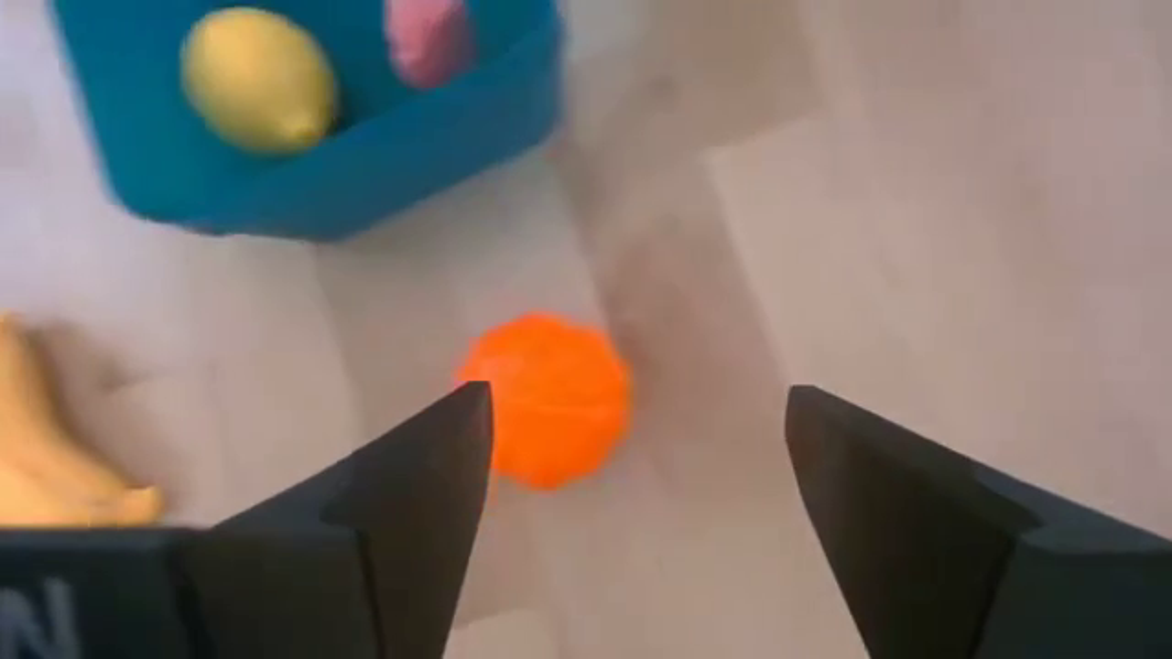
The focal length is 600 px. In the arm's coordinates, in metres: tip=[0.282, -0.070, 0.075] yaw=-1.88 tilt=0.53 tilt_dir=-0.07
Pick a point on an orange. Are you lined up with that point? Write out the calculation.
Orange: at (544, 399)
Going straight down, the gripper lands at: (653, 426)
Gap right in the picture ≈ -0.029 m
Gap up in the picture ≈ 0.008 m
Picture right, in the arm's axes = (cos(yaw), sin(yaw)) = (cos(-1.88), sin(-1.88)) = (-0.304, -0.953)
Picture up, in the arm's axes = (-sin(yaw), cos(yaw)) = (0.953, -0.304)
Move = gap right × picture right + gap up × picture up = -0.029 × (-0.304, -0.953) + 0.008 × (0.953, -0.304) = (0.016, 0.025) m
New position = tip + move = (0.282, -0.070) + (0.016, 0.025) = (0.298, -0.045) m
Distance to move = √(0.016² + 0.025²) = 0.030 m
Lined up (within 0.02 m)? 0.030 ≥ 0.02, so no
